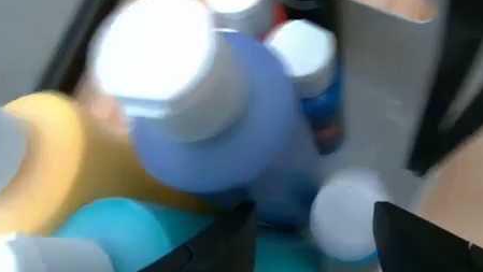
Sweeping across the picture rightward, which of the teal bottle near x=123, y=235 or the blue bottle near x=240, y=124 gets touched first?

the teal bottle

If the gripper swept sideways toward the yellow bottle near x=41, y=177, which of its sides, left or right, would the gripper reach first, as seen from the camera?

right

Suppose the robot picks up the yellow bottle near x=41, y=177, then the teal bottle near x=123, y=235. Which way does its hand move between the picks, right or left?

right

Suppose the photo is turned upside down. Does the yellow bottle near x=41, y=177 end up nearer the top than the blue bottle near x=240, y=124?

yes

